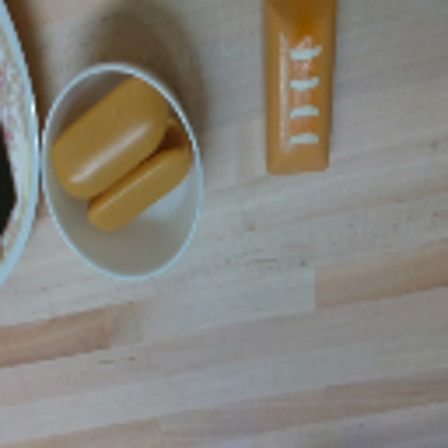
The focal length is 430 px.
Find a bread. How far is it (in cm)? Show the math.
Pixel: (302, 92)
Edges: (267, 87), (330, 87)
Apparent size = 330 - 267 = 63 px
Physical size ≈ 4.4 cm
Distance from the camera = focal length * physical size / apparent size = 430 * 4.4 / 63 = 30.0 cm
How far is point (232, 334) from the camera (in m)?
0.412
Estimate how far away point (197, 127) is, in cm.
34.1
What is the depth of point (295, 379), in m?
0.432
